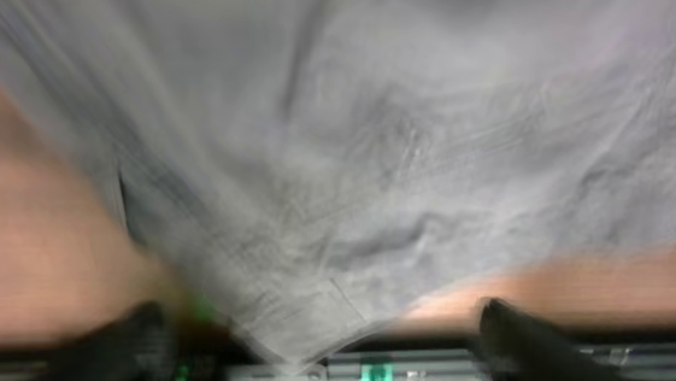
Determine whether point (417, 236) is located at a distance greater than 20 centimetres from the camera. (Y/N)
Y.
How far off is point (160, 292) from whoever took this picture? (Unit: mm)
259 millimetres.
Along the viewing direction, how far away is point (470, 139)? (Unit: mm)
201 millimetres.
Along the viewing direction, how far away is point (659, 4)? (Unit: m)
0.17 metres.
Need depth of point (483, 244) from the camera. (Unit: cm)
24 centimetres.
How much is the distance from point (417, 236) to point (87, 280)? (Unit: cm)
22 centimetres.
